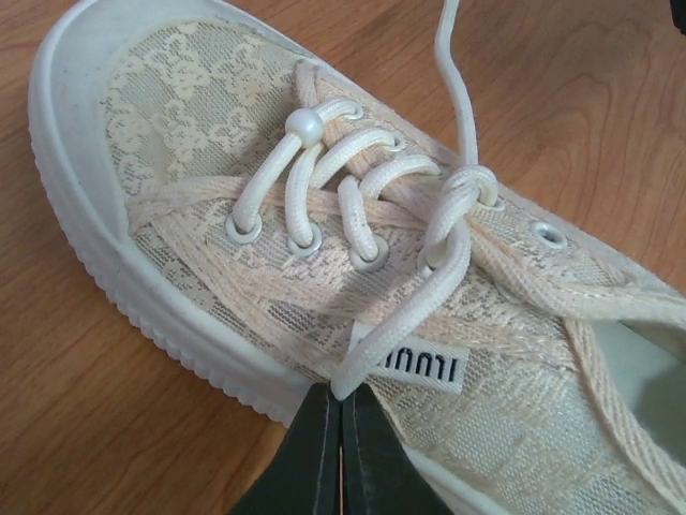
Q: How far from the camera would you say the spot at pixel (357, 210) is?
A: ~0.096m
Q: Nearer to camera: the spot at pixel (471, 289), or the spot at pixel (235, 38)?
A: the spot at pixel (471, 289)
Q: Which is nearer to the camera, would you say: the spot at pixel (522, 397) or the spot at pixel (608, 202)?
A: the spot at pixel (522, 397)
